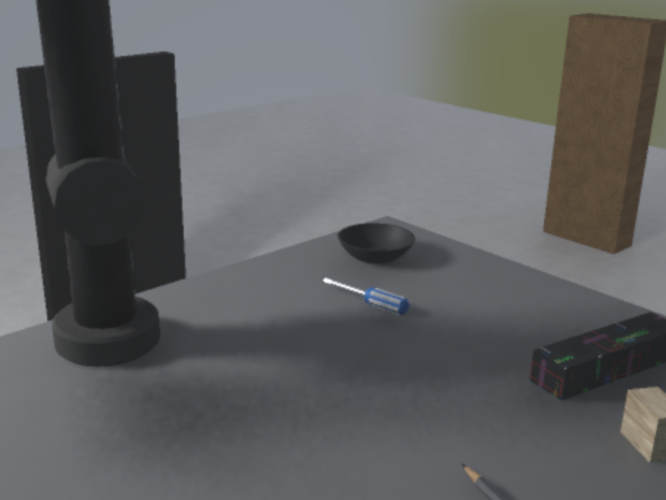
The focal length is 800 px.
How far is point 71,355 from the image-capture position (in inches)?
34.08

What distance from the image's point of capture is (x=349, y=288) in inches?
41.03

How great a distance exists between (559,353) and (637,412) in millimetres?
108

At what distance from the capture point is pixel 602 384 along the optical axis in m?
0.86

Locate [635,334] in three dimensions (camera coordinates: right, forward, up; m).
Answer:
(0.325, 0.889, -0.091)

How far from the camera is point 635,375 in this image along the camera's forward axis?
88.4 centimetres

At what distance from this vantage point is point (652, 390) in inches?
30.27

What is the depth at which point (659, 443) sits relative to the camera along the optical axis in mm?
737

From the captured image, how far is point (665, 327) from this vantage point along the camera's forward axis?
2.975 ft

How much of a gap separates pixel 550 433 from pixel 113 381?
0.44 meters

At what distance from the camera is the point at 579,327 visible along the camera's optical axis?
3.232 ft

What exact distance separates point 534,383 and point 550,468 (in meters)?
0.14

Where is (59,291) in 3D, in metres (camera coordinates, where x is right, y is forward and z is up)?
(-0.952, 2.751, -0.146)

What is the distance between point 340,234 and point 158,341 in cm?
35.4

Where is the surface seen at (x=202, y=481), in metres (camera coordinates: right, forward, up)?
(-0.114, 0.697, -0.201)

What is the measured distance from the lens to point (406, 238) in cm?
117.9
